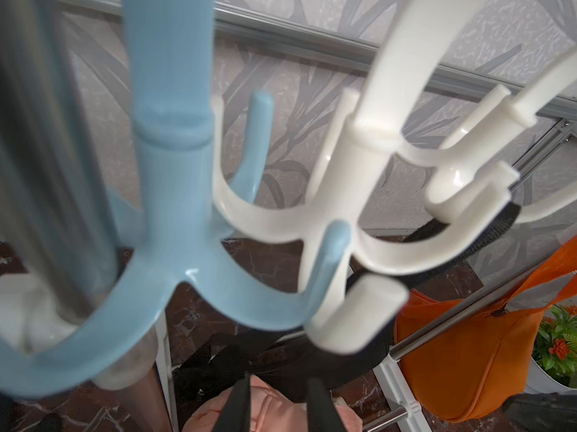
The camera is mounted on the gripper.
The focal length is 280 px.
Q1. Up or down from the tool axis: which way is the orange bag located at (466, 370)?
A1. For pointing at the orange bag located at (466, 370), the required vertical shift in the tool frame is down.

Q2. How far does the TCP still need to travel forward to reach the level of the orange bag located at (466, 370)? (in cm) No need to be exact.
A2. 20 centimeters ahead.

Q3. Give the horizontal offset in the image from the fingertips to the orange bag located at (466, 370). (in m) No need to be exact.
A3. 0.25 meters right to line up with the orange bag located at (466, 370).

